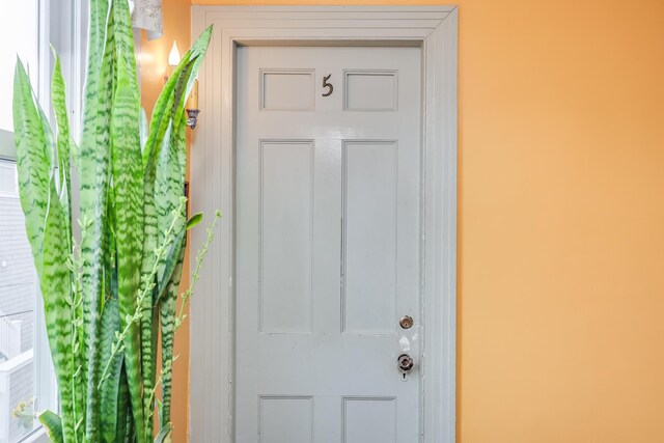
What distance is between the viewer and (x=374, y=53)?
1.95 metres

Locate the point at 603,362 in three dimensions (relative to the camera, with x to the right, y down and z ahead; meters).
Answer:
(1.01, 0.52, 1.86)

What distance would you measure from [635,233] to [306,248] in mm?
1233

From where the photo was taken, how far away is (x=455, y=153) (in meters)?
1.85

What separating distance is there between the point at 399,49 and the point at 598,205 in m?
0.95

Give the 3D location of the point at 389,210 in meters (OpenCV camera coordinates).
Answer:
(0.23, -0.04, 1.95)

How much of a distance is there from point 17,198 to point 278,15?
1170mm

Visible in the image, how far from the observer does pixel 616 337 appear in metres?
1.86

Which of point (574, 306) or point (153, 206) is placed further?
point (574, 306)

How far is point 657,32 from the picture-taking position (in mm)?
1855

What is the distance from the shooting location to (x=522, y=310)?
1.86m

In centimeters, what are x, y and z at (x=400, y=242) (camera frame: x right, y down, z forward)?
(27, 8, 195)

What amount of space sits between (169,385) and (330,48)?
1417mm

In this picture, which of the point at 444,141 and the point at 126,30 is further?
the point at 444,141

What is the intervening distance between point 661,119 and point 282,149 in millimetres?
1424

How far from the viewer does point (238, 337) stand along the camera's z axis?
1956 mm

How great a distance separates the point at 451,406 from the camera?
6.07ft

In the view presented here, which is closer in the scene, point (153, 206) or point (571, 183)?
point (153, 206)

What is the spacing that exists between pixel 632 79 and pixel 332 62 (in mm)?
1122

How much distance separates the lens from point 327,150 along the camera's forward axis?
1943 mm

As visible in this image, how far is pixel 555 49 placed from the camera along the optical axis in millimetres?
1860
